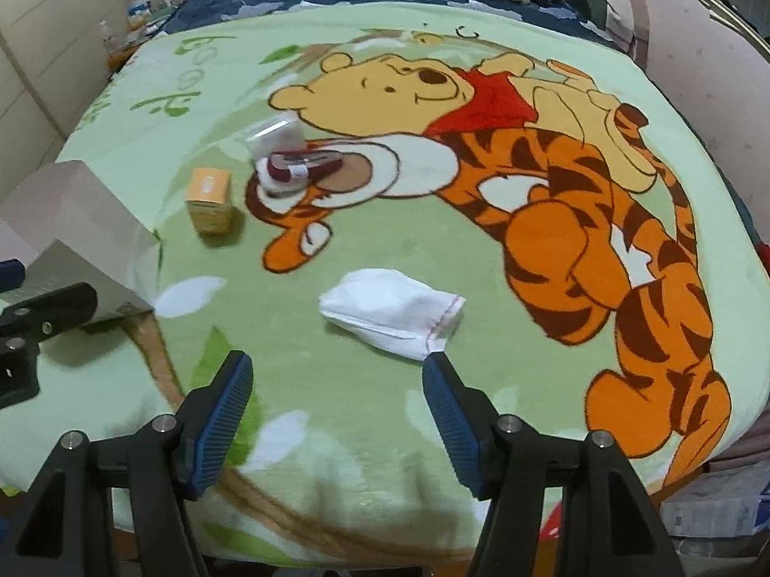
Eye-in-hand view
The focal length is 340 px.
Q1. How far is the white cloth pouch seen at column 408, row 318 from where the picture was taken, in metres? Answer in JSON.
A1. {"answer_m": 0.298}

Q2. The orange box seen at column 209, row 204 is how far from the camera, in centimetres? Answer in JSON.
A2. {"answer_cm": 35.3}

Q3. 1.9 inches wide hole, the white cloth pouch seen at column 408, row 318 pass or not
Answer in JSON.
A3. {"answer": false}

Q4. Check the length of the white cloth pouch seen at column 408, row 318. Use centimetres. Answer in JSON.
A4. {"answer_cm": 12.1}

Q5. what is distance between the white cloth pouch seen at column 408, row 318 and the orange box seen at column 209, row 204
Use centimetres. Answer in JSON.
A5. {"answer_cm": 24.1}

